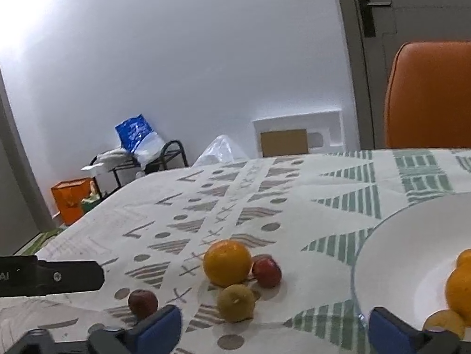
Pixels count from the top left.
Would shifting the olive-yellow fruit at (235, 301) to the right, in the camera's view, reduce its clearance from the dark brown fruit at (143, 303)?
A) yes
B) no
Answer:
B)
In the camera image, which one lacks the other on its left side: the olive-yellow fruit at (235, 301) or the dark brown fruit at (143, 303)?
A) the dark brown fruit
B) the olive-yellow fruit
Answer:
A)
